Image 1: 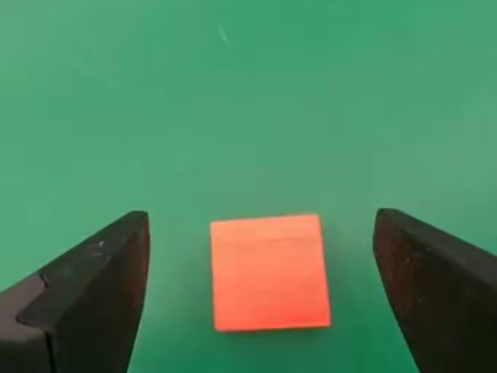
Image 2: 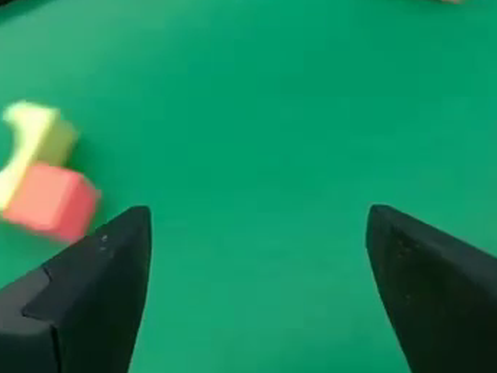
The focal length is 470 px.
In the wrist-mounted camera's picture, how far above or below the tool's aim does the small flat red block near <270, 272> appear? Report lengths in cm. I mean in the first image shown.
1.8 cm down
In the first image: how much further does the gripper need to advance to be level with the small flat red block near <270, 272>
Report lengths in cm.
1.2 cm
